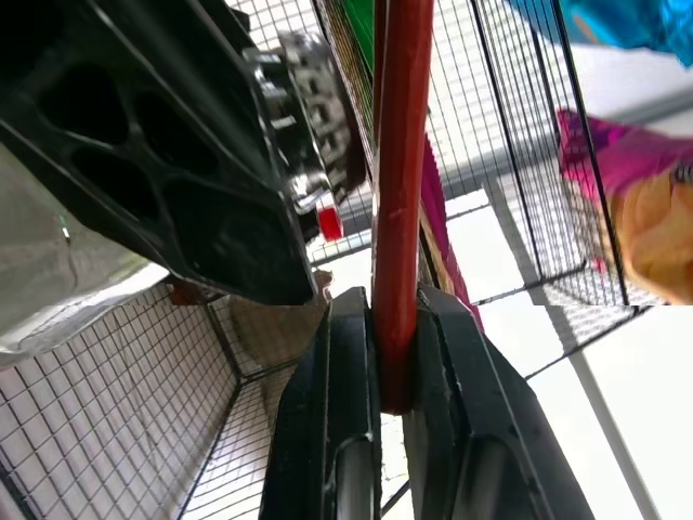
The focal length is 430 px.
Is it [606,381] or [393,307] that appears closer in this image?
[393,307]

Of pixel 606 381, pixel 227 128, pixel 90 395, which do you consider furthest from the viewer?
pixel 606 381

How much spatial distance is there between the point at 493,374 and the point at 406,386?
0.016m

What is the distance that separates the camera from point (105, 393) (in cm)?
23.8

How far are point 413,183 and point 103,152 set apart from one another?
0.153 ft

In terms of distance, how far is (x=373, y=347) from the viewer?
74 millimetres

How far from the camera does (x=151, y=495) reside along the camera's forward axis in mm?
242

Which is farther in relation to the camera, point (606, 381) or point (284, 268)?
point (606, 381)

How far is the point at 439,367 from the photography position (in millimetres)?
68

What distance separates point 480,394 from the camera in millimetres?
62

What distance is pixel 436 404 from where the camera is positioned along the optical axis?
0.063 m

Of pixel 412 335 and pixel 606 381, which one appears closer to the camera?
pixel 412 335

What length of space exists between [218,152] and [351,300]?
0.041 meters

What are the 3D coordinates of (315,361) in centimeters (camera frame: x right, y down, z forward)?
(-0.4, 1.7, 7.1)

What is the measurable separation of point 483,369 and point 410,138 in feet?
0.126

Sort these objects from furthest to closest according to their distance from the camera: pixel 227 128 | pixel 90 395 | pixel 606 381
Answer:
pixel 606 381, pixel 90 395, pixel 227 128

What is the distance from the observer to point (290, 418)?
2.46 inches

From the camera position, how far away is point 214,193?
6.1 centimetres

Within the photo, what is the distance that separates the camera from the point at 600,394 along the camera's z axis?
0.800 m

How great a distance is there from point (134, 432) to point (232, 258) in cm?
23.8

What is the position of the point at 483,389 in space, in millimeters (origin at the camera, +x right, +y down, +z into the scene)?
(21, 19, 63)

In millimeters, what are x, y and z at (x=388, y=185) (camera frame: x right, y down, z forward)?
(7, -12, 69)
